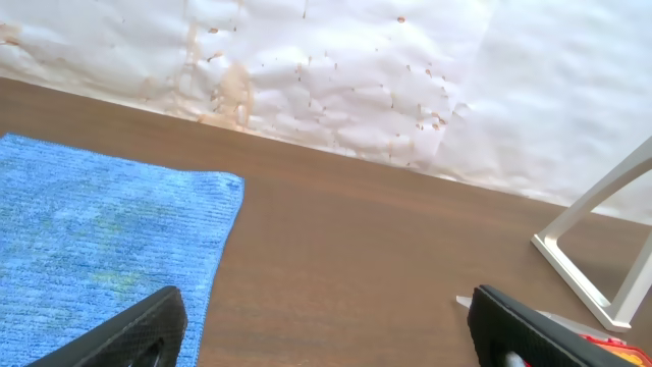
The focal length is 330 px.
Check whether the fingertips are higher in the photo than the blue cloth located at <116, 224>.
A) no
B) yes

A)

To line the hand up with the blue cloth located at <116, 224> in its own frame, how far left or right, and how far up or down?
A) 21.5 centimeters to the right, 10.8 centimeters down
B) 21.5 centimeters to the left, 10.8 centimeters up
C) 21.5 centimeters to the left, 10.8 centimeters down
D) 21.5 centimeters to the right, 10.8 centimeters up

C)

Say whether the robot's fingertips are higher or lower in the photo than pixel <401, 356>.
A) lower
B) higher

B)

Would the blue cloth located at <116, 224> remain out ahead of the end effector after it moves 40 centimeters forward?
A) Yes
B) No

B)

